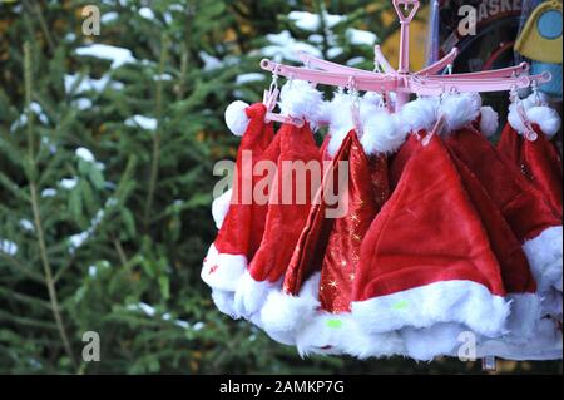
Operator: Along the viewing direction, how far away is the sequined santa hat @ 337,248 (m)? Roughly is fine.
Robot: 2.2 m
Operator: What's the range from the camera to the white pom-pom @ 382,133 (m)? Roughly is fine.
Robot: 2.2 m
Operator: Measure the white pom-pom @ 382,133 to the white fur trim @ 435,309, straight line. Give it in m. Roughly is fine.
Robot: 0.3 m
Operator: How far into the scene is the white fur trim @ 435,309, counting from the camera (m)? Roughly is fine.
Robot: 2.1 m
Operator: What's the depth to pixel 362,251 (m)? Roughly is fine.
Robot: 2.1 m
